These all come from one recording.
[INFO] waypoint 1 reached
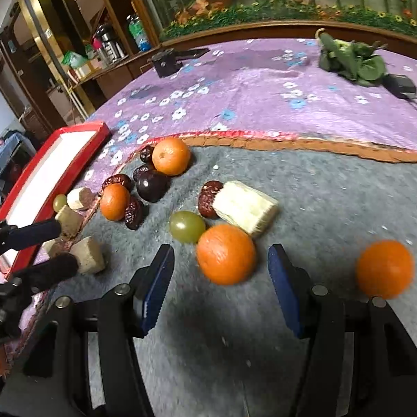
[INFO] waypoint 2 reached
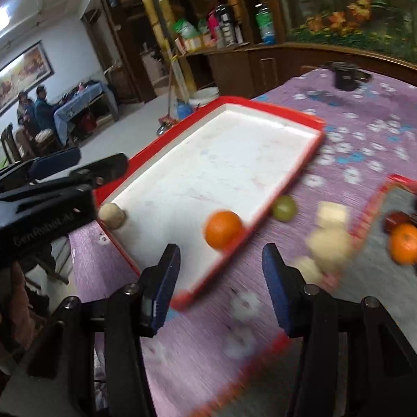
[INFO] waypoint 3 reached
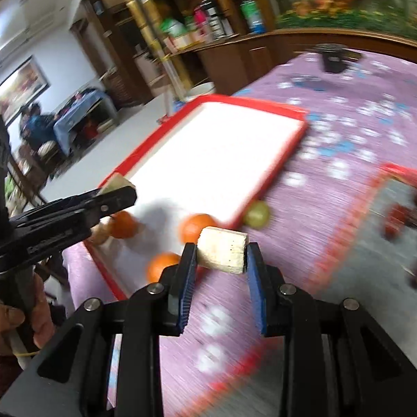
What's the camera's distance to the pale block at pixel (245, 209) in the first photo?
Somewhere near 12.9 centimetres.

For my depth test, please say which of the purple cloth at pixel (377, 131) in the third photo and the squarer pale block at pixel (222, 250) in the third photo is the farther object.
Looks like the purple cloth.

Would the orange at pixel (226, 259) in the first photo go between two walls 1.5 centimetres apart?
No

